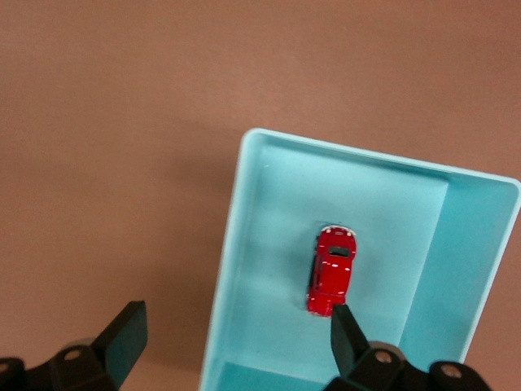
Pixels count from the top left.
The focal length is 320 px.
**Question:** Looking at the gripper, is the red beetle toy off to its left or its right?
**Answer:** Right.

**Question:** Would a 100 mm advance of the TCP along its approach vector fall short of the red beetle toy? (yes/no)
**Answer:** Yes.

